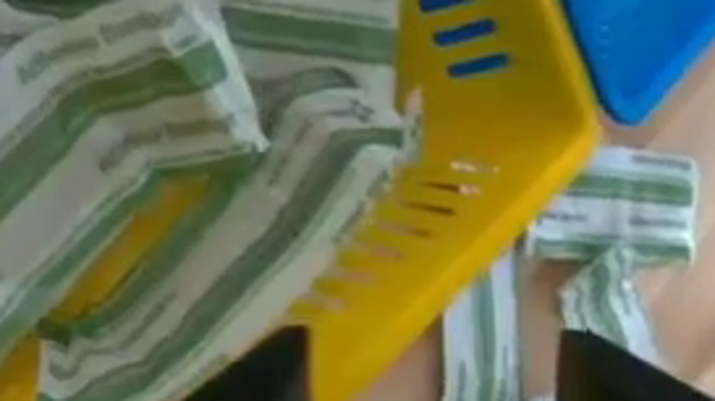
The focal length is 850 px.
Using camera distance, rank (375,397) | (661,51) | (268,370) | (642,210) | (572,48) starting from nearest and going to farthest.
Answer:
(268,370) → (572,48) → (661,51) → (375,397) → (642,210)

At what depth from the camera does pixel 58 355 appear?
0.462 ft

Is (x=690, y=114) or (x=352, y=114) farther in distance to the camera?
(x=690, y=114)

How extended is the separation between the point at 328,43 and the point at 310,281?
47 mm

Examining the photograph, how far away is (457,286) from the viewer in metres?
0.14

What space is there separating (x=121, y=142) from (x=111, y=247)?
25mm

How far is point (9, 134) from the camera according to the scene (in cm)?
12.3

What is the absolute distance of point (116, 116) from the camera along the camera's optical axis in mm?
133

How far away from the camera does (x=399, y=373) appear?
203 millimetres

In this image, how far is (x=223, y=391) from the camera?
8.4 centimetres

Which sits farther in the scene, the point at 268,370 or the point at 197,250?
the point at 197,250

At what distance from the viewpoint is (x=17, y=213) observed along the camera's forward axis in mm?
128

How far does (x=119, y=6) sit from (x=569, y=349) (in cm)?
8.1

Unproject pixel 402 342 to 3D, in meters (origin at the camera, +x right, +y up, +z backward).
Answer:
(0.007, -0.022, -0.129)

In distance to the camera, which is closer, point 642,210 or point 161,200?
point 161,200

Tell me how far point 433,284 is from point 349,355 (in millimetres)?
19

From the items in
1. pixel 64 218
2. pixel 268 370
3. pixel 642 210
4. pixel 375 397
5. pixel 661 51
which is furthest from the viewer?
pixel 642 210

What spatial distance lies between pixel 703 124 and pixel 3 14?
0.782 ft

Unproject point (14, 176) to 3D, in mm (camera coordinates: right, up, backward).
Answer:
(-51, 3, -126)

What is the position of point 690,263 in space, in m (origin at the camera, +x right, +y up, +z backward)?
(0.113, -0.021, -0.286)

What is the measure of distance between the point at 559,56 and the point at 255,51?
2.17 inches

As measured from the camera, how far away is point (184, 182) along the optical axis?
0.15m

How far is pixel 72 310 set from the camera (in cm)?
14.8
